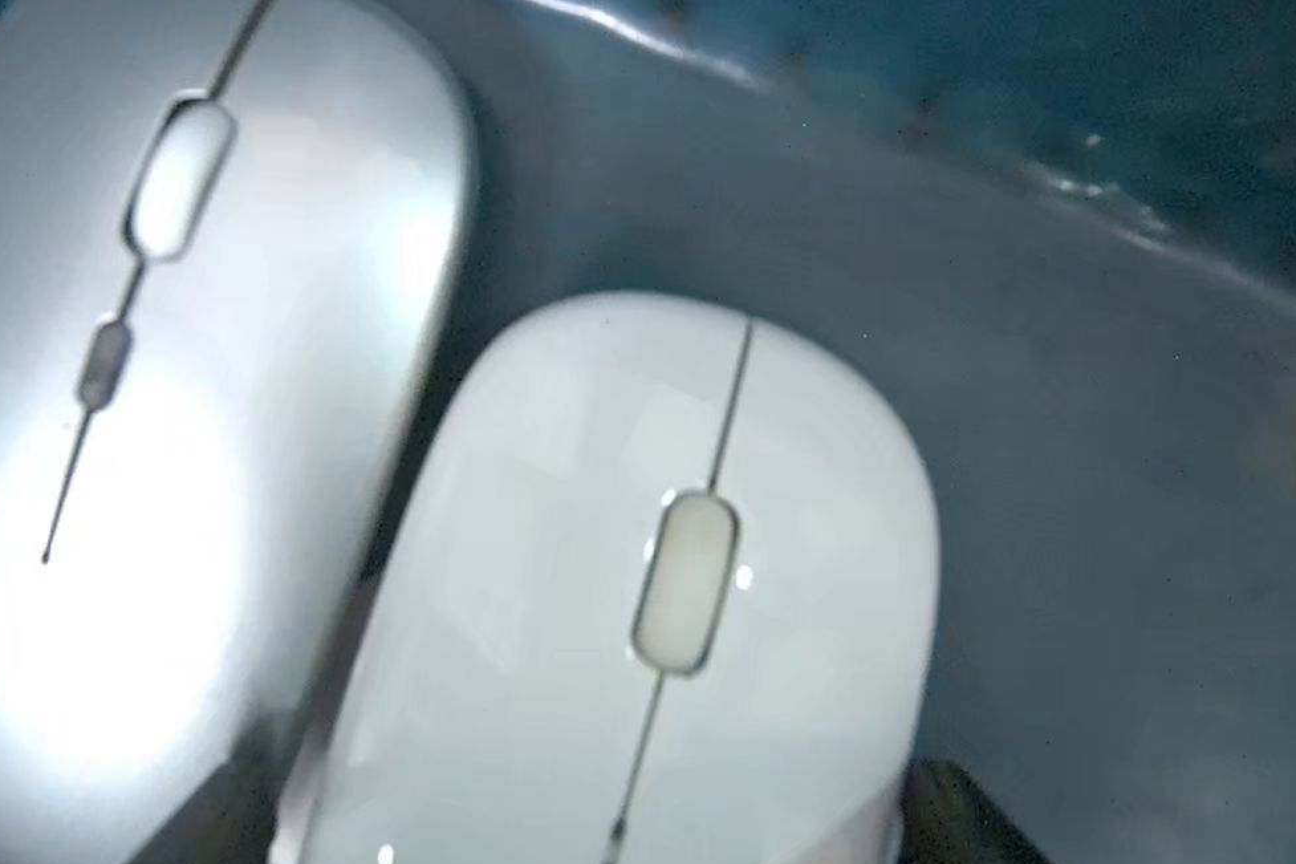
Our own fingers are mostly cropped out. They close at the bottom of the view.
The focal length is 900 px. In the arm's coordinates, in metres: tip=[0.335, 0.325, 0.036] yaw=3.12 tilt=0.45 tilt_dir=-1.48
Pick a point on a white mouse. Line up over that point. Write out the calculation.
White mouse: pixel (608, 694)
Spot straight below the gripper: (590, 821)
Error right in the picture: about 0.003 m
Error up in the picture: about 0.018 m
Picture right, in the arm's axes = (cos(yaw), sin(yaw)) = (cos(3.12), sin(3.12)) = (-1.000, 0.022)
Picture up, in the arm's axes = (-sin(yaw), cos(yaw)) = (-0.022, -1.000)
Move = error right * picture right + error up * picture up = 0.003 * (-1.000, 0.022) + 0.018 * (-0.022, -1.000) = (-0.003, -0.018) m
Target = tip + move = (0.335, 0.325) + (-0.003, -0.018) = (0.332, 0.307) m
Distance to move = sqrt((-0.003)^2 + (-0.018)^2) = 0.018 m
Lined up already (within 0.02 m)? 0.018 < 0.02, so yes
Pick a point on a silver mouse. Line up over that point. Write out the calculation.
Silver mouse: pixel (154, 378)
Spot straight below the gripper: (590, 821)
Error right in the picture: about -0.044 m
Error up in the picture: about 0.044 m
Picture right, in the arm's axes = (cos(yaw), sin(yaw)) = (cos(3.12), sin(3.12)) = (-1.000, 0.022)
Picture up, in the arm's axes = (-sin(yaw), cos(yaw)) = (-0.022, -1.000)
Move = error right * picture right + error up * picture up = -0.044 * (-1.000, 0.022) + 0.044 * (-0.022, -1.000) = (0.043, -0.045) m
Target = tip + move = (0.335, 0.325) + (0.043, -0.045) = (0.378, 0.280) m
Distance to move = sqrt(0.043^2 + (-0.045)^2) = 0.062 m
Lined up already (within 0.02 m)? 0.062 >= 0.02, so no
